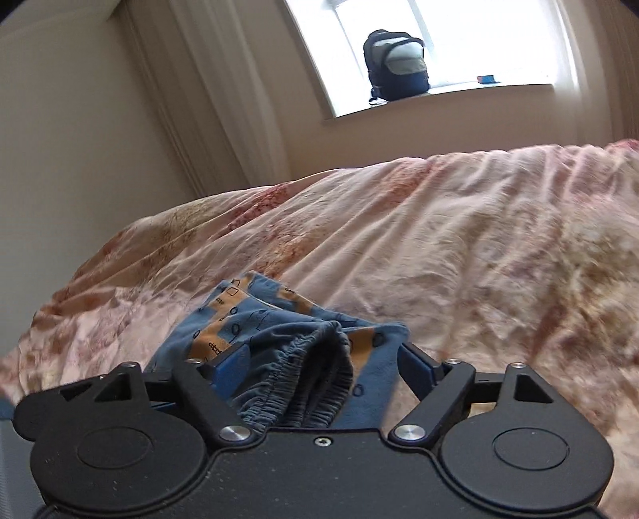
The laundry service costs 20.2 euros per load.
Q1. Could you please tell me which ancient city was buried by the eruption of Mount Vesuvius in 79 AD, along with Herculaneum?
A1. Pompeii was buried by that eruption, along with Herculaneum.

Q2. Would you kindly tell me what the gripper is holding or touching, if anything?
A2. Nothing that can be clearly seen.

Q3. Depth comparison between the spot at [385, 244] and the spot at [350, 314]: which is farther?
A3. The spot at [385, 244] is deeper.

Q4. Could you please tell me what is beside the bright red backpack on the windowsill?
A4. The backpack is actually dark with a grey section, not bright red, and a small blue item lies near it.

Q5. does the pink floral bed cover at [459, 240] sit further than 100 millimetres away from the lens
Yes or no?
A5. yes

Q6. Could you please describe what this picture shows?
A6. A black gripper is in front of a bed with a pink patterned cover and a folded blue and orange garment on it, while a dark backpack sits on the sill of a bright window behind.

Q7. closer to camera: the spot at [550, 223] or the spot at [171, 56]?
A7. The spot at [550, 223] is nearer the lens.

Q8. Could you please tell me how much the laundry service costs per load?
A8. The laundry service costs 20.2 euros per load.

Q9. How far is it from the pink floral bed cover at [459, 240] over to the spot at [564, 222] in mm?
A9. Roughly 110 millimetres in a straight line.

